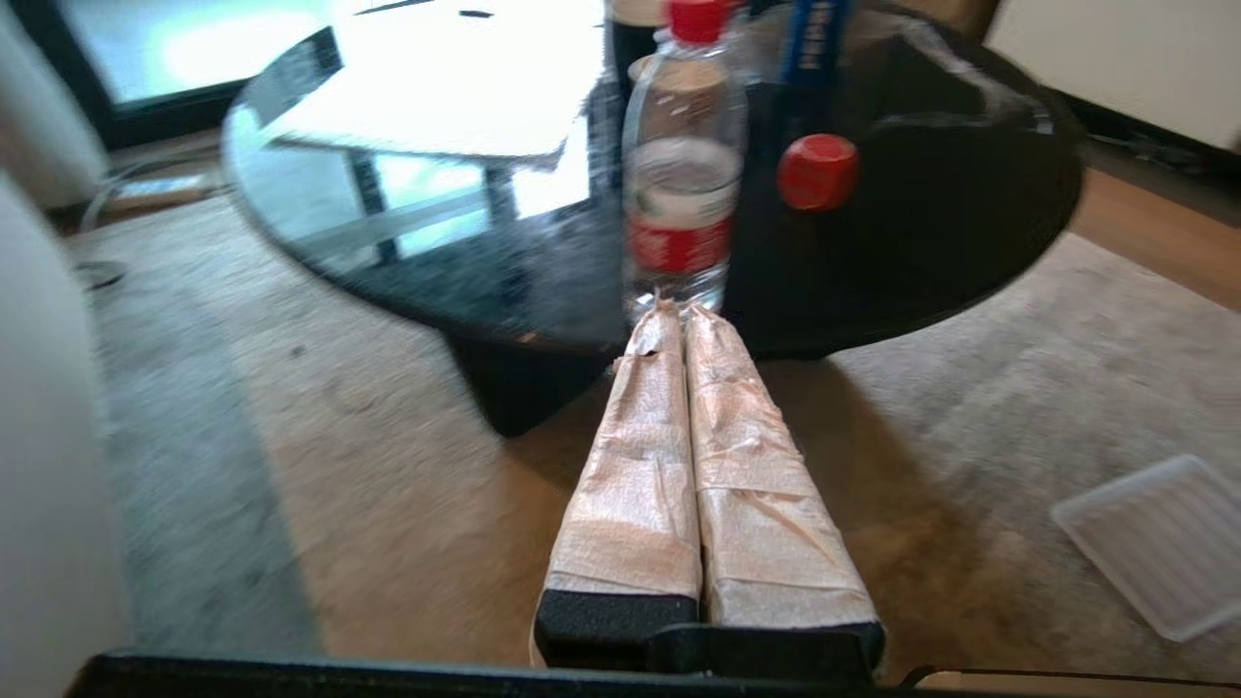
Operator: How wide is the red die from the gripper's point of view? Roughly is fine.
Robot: 67 millimeters
